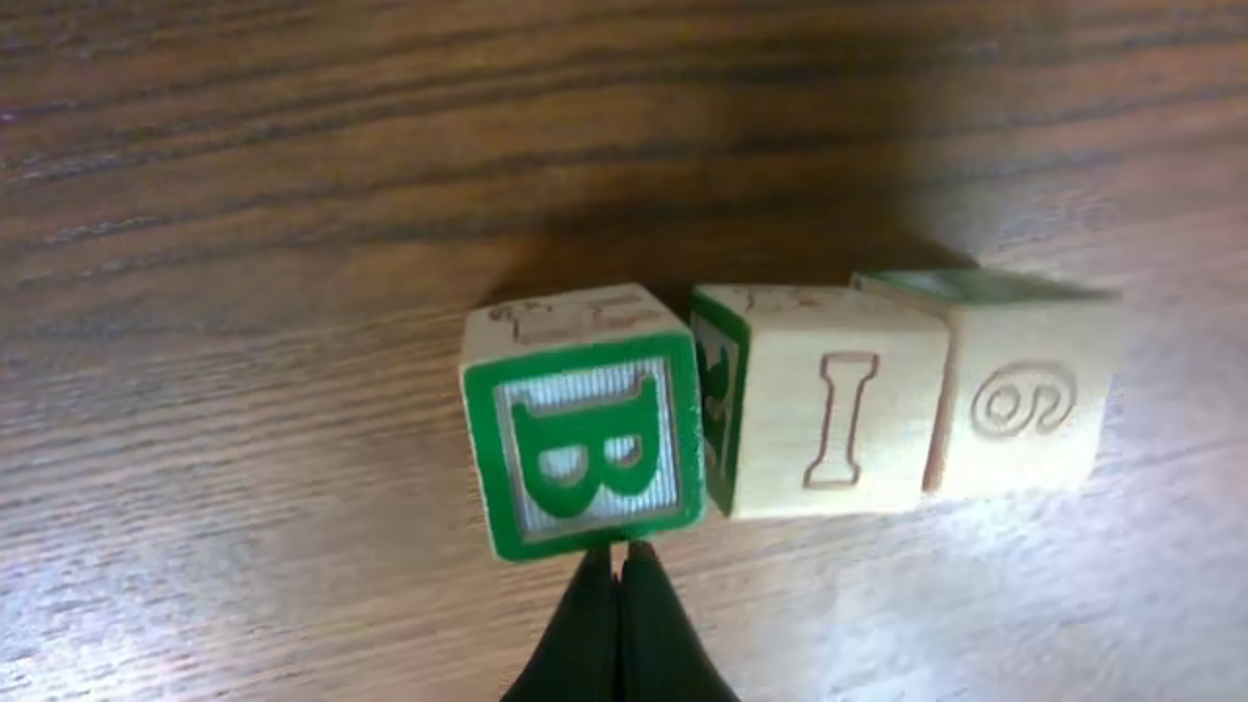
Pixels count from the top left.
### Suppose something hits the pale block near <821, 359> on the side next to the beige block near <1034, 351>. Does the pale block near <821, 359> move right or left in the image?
left

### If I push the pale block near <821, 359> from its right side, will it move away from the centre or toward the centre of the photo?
toward the centre

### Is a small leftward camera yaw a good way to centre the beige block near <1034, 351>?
no

